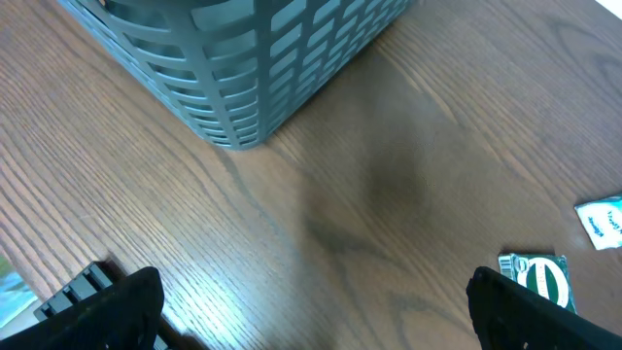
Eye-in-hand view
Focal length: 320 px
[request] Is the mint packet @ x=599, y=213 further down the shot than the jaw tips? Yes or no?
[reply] No
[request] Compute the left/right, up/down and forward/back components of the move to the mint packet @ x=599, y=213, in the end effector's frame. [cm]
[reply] Right: 33 centimetres, down: 12 centimetres and forward: 23 centimetres
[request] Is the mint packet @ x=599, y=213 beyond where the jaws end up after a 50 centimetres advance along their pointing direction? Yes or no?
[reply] No
